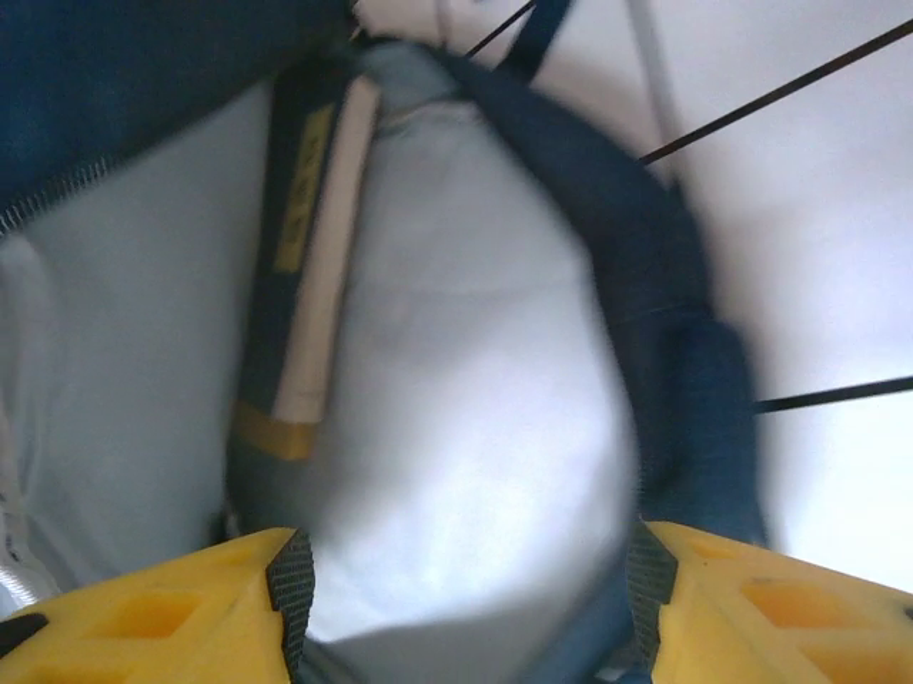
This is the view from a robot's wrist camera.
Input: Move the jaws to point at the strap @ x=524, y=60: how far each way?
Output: Right 2.9 centimetres; up 7.6 centimetres
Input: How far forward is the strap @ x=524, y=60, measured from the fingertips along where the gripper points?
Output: 22.7 centimetres
